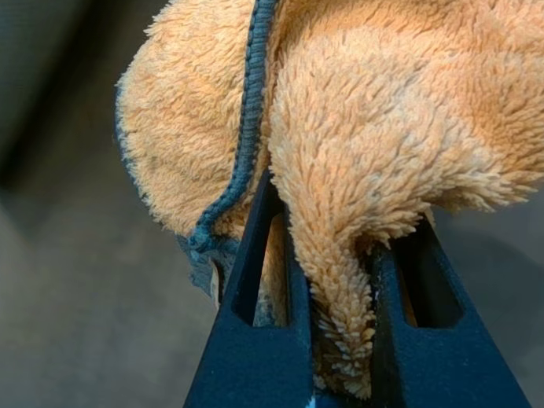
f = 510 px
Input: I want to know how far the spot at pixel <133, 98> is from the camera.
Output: 0.118 metres
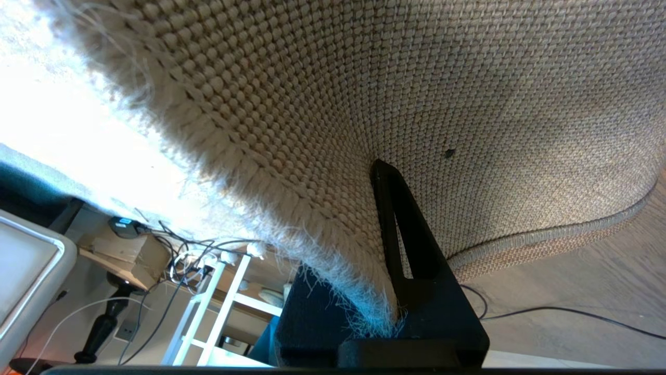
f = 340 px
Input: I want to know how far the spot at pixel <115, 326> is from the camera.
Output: 1.508 metres
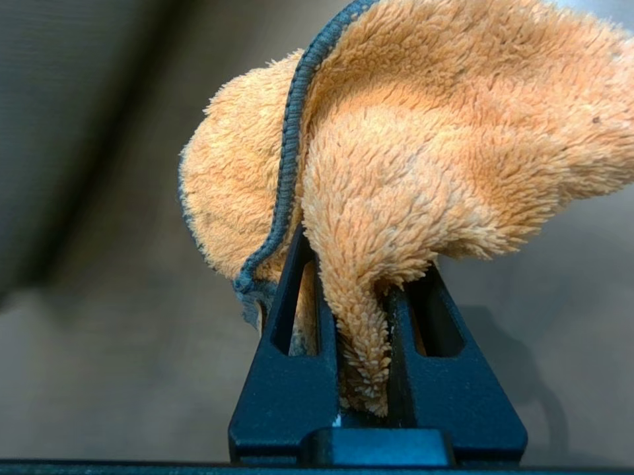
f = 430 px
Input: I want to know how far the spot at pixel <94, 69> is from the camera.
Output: 0.223 metres
